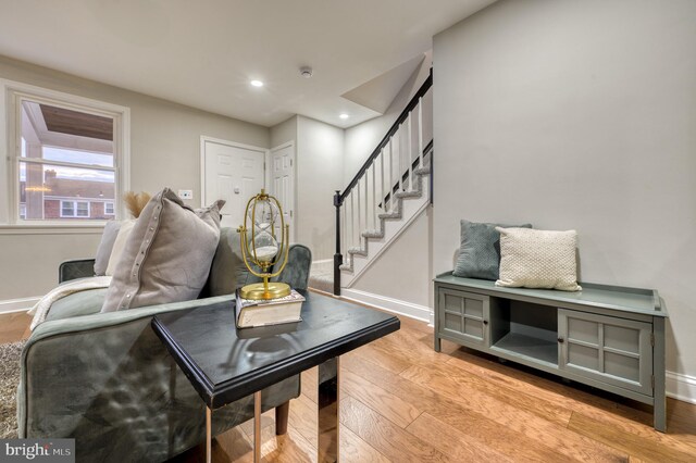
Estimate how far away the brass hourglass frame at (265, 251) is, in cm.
93.7
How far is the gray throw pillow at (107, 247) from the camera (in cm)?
196.0
